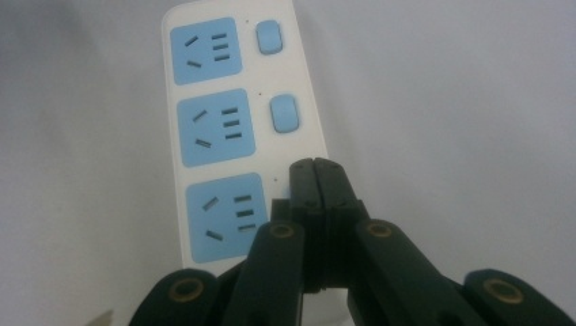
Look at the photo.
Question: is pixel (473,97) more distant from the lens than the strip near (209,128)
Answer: Yes

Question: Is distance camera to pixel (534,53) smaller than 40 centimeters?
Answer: Yes

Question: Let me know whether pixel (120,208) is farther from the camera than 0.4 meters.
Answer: No

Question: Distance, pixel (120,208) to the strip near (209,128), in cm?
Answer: 7.3

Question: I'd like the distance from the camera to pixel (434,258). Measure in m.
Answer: 0.148

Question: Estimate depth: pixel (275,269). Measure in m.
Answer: 0.059

